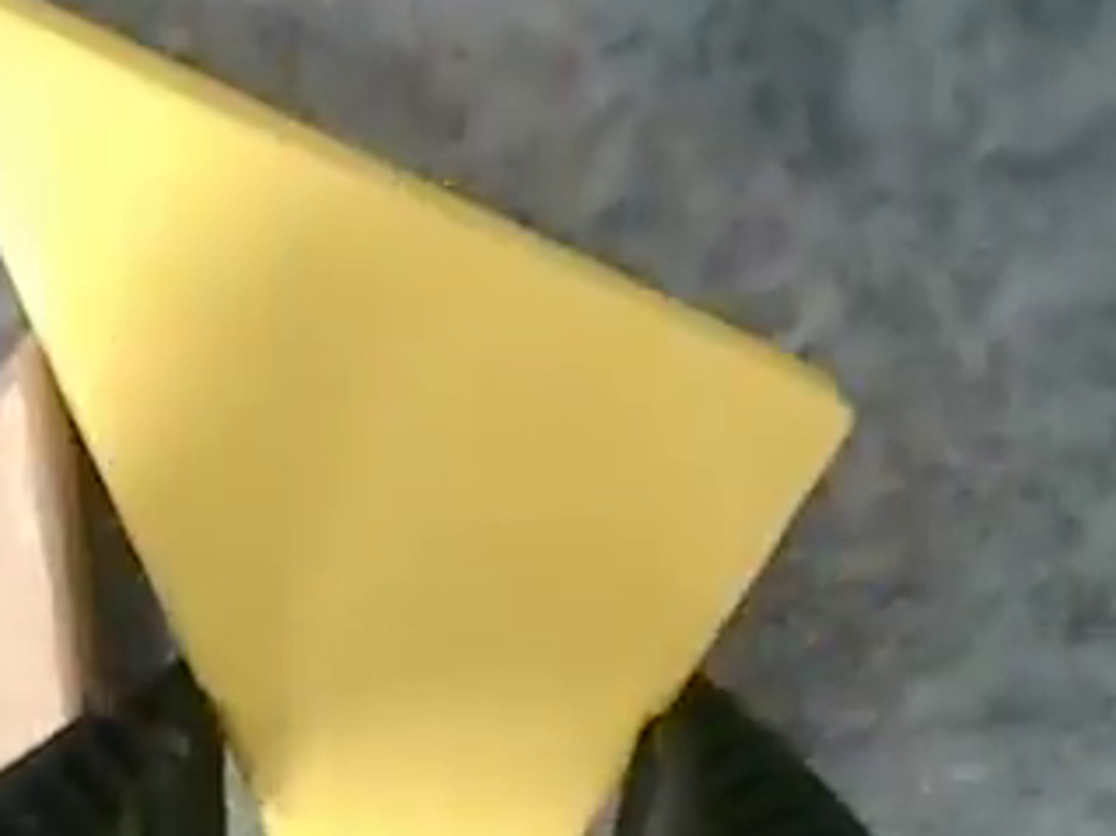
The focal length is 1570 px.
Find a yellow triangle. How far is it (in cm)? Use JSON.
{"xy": [453, 491], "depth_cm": 10.6}
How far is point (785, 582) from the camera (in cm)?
11.7
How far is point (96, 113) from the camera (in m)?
0.10
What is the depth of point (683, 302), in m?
0.11
